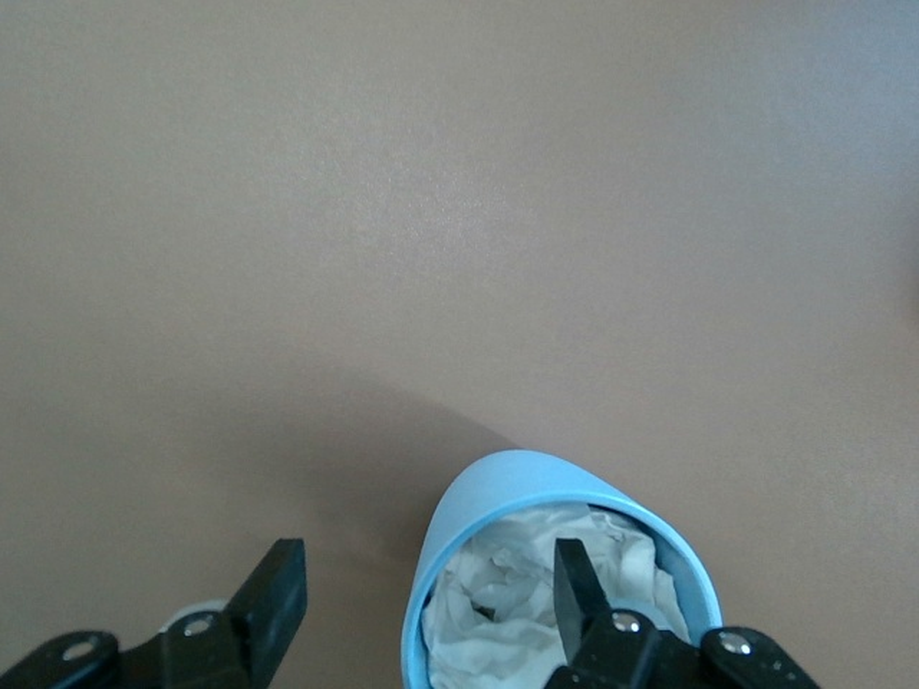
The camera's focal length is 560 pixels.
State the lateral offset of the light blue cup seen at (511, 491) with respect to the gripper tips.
right 2.4 cm

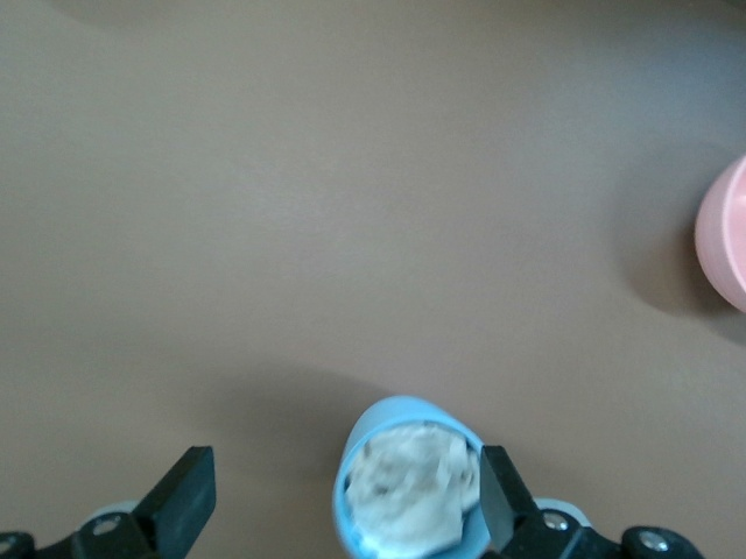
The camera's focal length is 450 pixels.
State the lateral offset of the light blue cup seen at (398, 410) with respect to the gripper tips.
right 2.2 cm

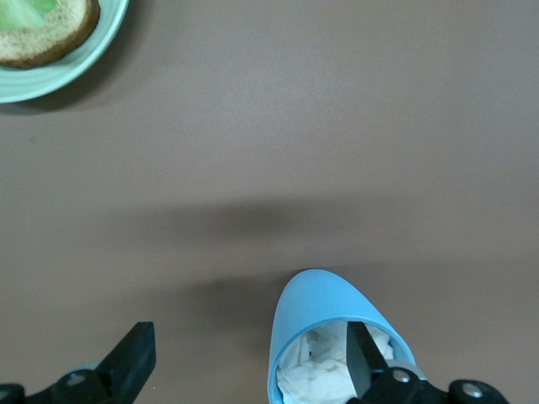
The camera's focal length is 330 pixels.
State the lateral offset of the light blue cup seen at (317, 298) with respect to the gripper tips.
right 3.8 cm

